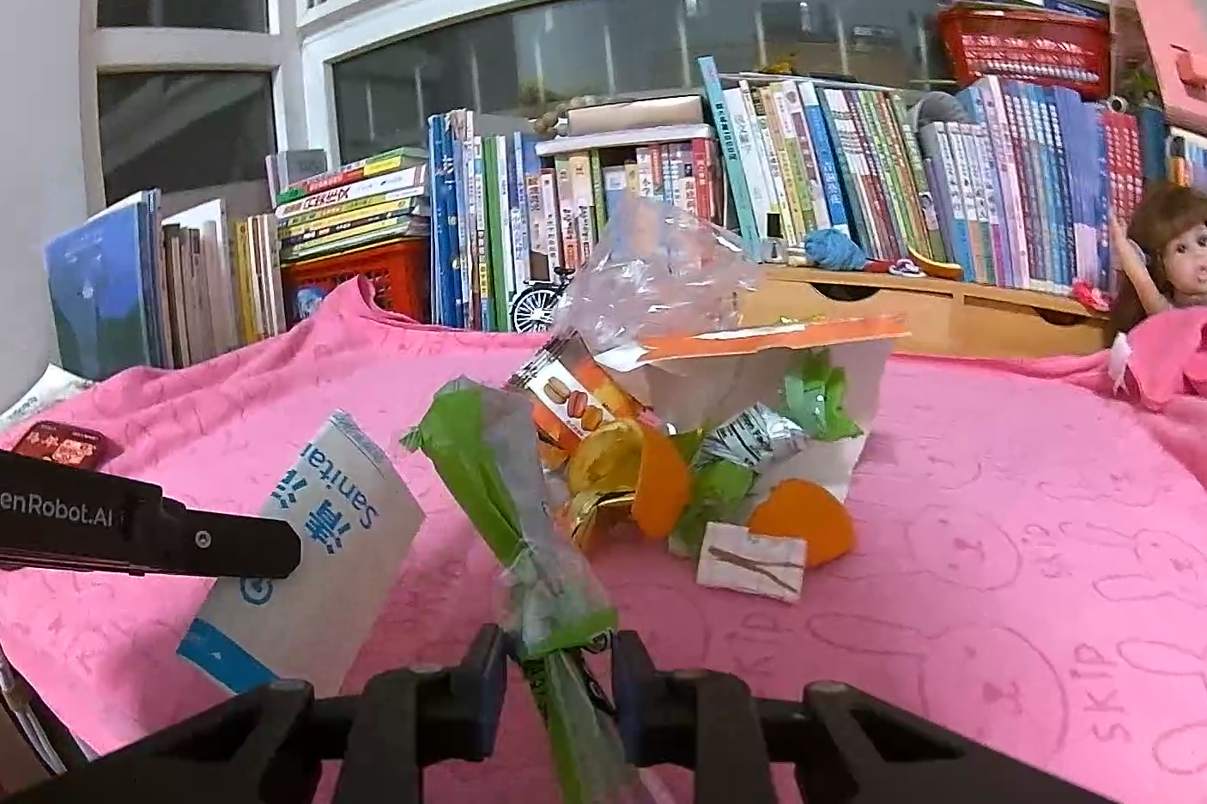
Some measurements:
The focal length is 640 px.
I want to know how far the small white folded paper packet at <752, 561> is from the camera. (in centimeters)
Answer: 24.3 cm
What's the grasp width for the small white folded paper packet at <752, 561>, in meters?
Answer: 0.023 m
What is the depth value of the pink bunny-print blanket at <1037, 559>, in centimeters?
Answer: 23.7 cm
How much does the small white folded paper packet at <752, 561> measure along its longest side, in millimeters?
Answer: 43 mm
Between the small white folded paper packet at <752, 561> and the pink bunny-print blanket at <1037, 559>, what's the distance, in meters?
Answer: 0.148 m
